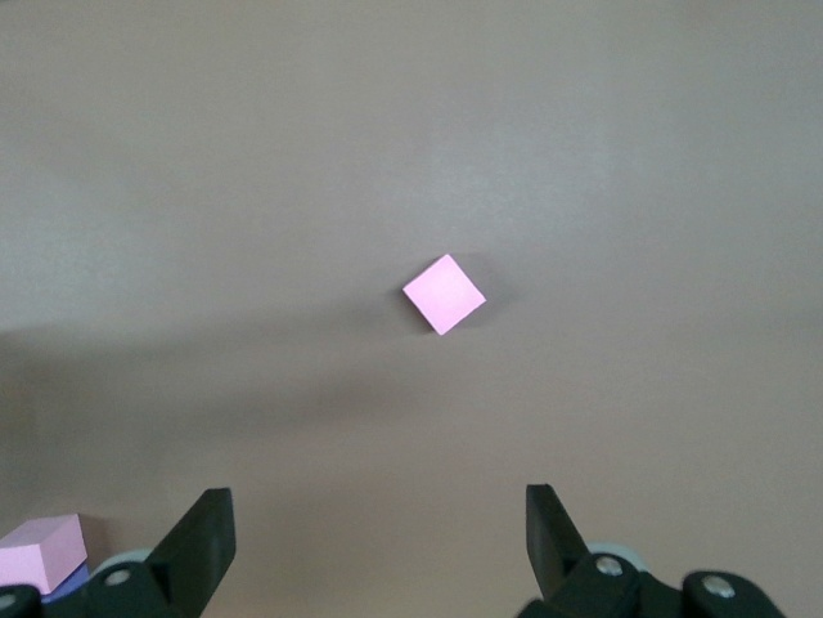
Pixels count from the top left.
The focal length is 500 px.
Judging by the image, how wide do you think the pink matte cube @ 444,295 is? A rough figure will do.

6 cm

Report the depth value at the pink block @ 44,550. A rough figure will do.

53 cm

